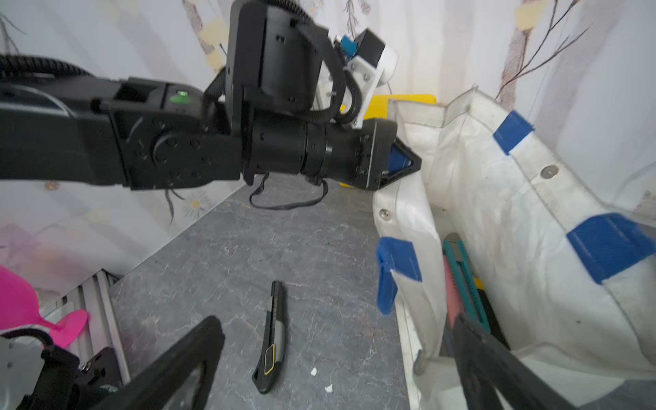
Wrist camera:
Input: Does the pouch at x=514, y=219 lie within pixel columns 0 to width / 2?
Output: No.
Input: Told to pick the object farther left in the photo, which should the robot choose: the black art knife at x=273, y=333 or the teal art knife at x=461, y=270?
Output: The black art knife.
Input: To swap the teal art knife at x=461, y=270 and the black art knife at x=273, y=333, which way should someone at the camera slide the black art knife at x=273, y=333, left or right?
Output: Right.
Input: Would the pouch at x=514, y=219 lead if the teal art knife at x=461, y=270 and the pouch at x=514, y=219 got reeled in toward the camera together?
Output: Yes.
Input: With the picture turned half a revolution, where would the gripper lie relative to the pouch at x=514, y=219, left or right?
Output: Right.
